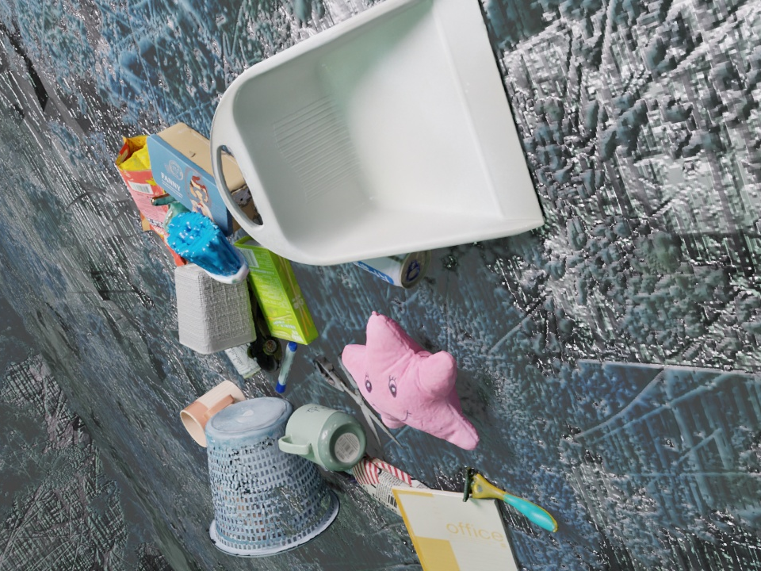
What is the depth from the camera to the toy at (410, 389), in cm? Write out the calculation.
Edge pixels: (341, 354), (478, 435)
Real size parallel to the image plane: about 18.4 cm
Size in the image = sqrt((478 - 341)^2 + (435 - 354)^2) = 159 px
Focal length: about 730 px
Depth = focal length * real size / size in the image = 730 * 18.4 / 159 = 84.5 cm
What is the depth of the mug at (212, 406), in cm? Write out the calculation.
Edge pixels: (232, 382), (190, 435)
Real size parallel to the image plane: about 12.6 cm
Size in the image = sqrt((232 - 190)^2 + (435 - 382)^2) = 68 px
Depth = focal length * real size / size in the image = 730 * 12.6 / 68 = 135.3 cm
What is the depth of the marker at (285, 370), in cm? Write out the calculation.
Edge pixels: (293, 342), (278, 393)
Real size parallel to the image plane: about 8.3 cm
Size in the image = sqrt((293 - 278)^2 + (393 - 342)^2) = 53 px
Depth = focal length * real size / size in the image = 730 * 8.3 / 53 = 114.3 cm
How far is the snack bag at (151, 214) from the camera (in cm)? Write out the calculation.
Edge pixels: (132, 137), (176, 265)
Real size parallel to the image plane: about 21.3 cm
Size in the image = sqrt((176 - 132)^2 + (265 - 137)^2) = 135 px
Depth = focal length * real size / size in the image = 730 * 21.3 / 135 = 115.2 cm
